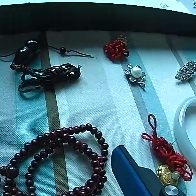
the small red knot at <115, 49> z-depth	0.195 m.
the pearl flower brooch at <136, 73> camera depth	0.185 m.
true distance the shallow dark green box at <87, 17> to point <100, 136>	0.119 m.
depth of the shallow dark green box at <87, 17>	0.195 m.
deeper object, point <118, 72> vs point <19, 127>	Point <118, 72>.
